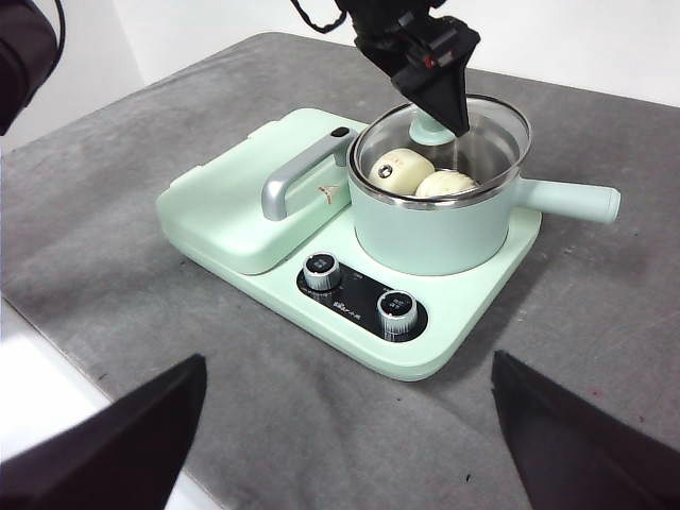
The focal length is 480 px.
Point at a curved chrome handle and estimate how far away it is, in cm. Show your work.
Pixel: (334, 143)
Edges: (263, 209), (354, 130)
Size in the image = √((354 - 263)² + (209 - 130)²) = 121 px
Physical size ≈ 12.9 cm
Depth = focal length · physical size / size in the image = 480 · 12.9 / 121 = 51.2 cm
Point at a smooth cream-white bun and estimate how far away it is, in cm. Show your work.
Pixel: (400, 169)
Edges: (382, 155), (416, 187)
Size in the image = √((416 - 382)² + (187 - 155)²) = 47 px
Physical size ≈ 4.6 cm
Depth = focal length · physical size / size in the image = 480 · 4.6 / 47 = 47.0 cm
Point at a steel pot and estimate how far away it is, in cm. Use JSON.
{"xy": [430, 236], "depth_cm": 40.6}
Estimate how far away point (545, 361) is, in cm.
42.4
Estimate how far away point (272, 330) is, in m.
0.482
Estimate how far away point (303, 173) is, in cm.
47.3
